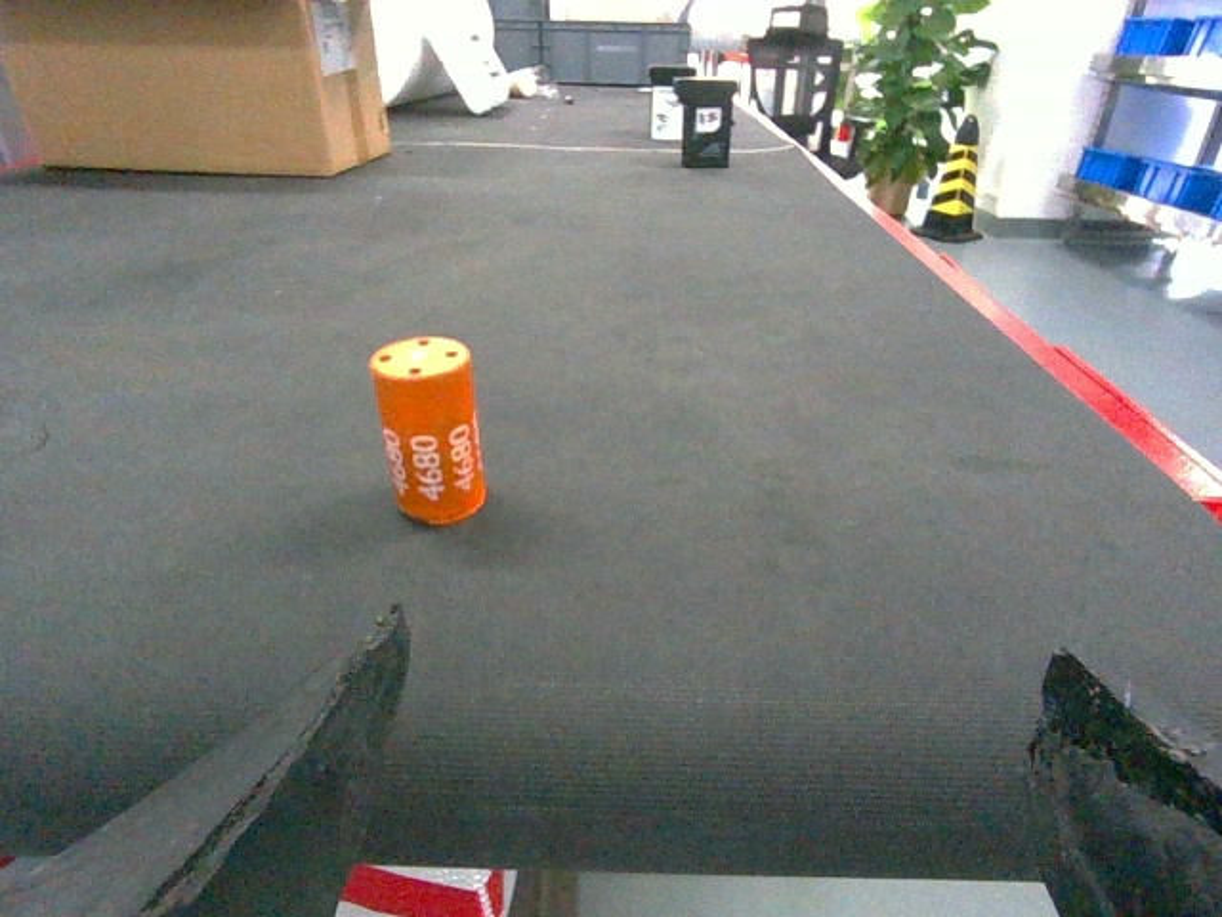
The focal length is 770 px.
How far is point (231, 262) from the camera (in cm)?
75.8
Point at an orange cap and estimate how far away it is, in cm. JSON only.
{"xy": [430, 430], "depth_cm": 34.3}
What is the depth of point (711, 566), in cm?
35.0
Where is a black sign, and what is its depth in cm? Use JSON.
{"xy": [705, 125], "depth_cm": 122.2}
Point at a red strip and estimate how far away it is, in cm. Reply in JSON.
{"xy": [1070, 373], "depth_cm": 56.4}
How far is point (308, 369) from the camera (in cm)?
52.9
